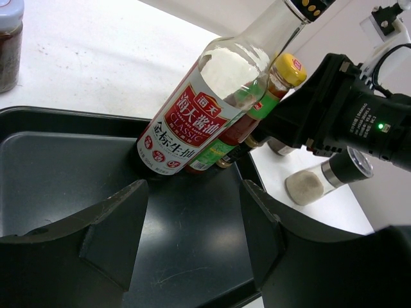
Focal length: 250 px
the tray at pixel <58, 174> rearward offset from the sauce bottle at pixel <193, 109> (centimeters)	3.4
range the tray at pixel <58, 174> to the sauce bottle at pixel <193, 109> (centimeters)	15.1
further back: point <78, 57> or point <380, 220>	point <380, 220>
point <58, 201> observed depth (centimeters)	23.7
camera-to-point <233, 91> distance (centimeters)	20.0
